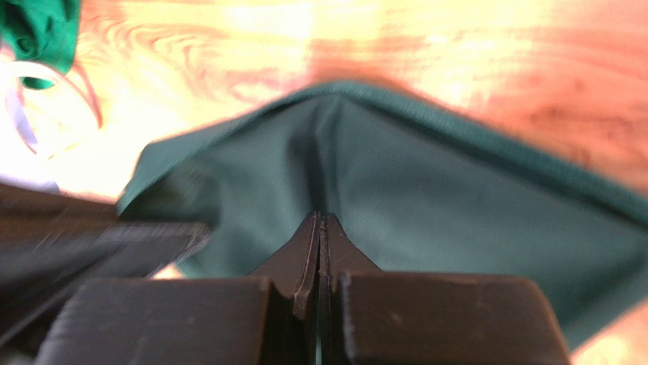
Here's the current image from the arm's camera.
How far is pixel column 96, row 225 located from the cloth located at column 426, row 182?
approx. 13 cm
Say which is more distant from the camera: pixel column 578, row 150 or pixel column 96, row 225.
pixel column 96, row 225
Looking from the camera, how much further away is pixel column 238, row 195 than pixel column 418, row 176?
approx. 4 cm
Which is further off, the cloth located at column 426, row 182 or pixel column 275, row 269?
the cloth located at column 426, row 182
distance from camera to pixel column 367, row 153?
approx. 15 cm
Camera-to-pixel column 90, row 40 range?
approx. 28 cm
